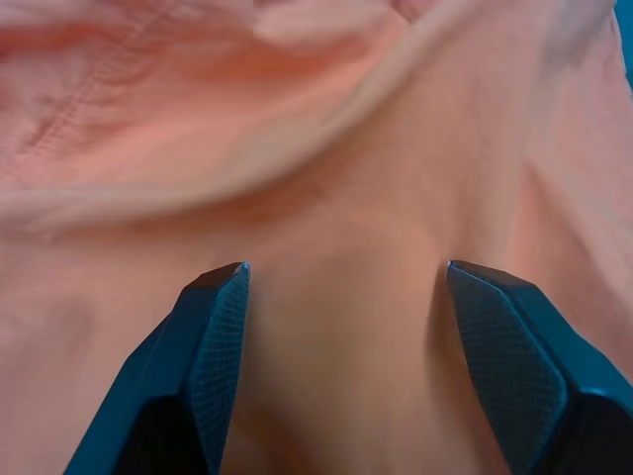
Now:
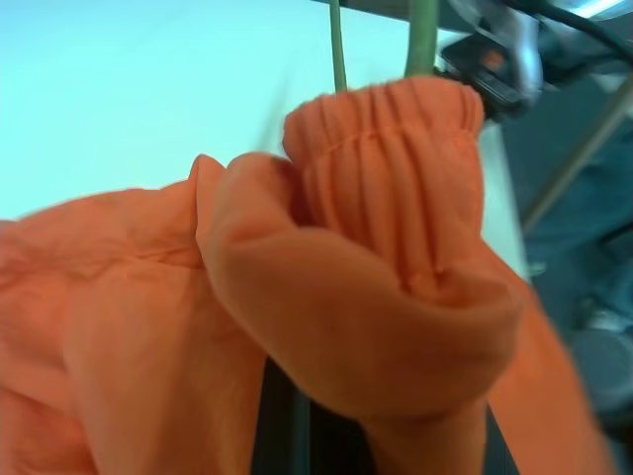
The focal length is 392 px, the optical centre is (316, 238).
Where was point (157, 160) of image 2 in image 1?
out of view
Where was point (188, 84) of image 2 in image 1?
out of view
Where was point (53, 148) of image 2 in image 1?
out of view
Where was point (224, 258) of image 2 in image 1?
moved
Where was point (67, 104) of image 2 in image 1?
out of view
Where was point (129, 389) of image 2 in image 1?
out of view
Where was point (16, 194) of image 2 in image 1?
out of view
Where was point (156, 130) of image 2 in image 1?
out of view
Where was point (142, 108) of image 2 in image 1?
out of view
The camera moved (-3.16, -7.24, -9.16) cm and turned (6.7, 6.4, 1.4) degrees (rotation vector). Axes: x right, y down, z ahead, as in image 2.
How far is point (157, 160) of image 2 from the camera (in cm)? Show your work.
In image 1: out of view, so can't triangulate
Depth by eye ≈ 30.8 cm
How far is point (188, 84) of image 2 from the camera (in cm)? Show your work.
In image 1: out of view, so can't triangulate
Depth by eye ≈ 38.9 cm
